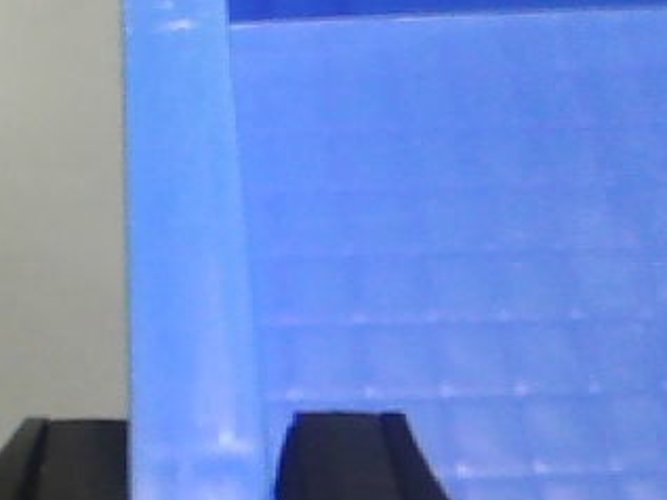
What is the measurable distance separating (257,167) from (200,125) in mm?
232

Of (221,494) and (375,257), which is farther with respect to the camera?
(375,257)

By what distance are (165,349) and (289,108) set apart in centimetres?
23.9

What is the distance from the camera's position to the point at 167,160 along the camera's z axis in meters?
0.115

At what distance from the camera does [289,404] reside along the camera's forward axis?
13.41 inches

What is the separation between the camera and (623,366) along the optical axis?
0.301m

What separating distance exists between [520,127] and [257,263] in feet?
0.300

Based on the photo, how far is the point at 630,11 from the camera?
0.334m

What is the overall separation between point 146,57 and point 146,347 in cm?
3.7

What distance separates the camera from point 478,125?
0.324 metres

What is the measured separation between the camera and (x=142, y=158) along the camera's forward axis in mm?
115

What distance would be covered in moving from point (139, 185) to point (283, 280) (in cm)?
22.1

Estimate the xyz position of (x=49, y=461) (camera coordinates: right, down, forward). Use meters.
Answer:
(-0.028, 0.021, 0.104)

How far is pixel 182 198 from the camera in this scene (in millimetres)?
113

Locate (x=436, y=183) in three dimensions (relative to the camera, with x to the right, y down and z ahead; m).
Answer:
(0.030, -0.020, 0.314)

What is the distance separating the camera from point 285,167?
1.074ft

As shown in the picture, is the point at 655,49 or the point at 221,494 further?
the point at 655,49

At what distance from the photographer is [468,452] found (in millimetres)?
282

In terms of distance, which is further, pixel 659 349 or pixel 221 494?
pixel 659 349

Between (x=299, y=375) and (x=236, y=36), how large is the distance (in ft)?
0.366

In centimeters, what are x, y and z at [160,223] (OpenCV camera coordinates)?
(-1.8, -0.3, 11.1)
